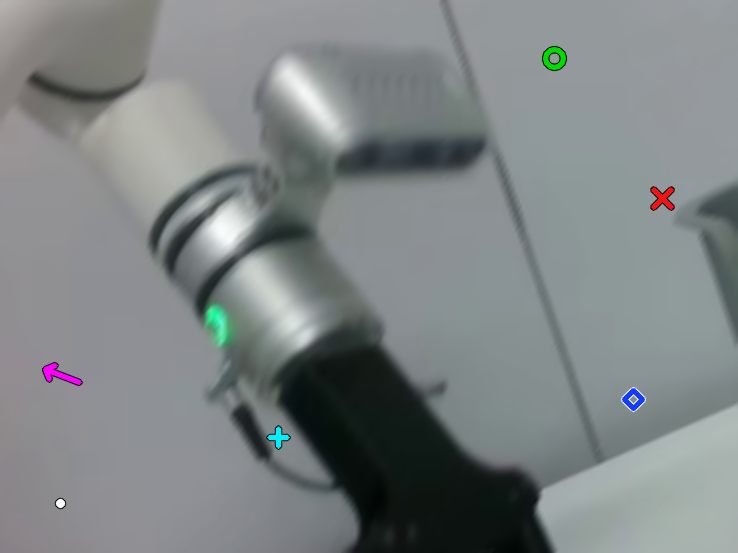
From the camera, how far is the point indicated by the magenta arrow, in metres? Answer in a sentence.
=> The point indicated by the magenta arrow sits about 0.813 meters away.
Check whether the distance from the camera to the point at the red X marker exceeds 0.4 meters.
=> yes
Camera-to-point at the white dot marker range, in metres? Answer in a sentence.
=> It's 0.822 meters away.
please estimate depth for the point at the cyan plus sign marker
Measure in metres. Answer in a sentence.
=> It's 0.843 meters away.
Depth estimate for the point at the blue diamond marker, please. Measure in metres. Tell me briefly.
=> 0.885 meters, roughly.
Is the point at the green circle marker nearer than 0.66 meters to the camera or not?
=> no
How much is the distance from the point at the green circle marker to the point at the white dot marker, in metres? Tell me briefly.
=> 0.426 meters
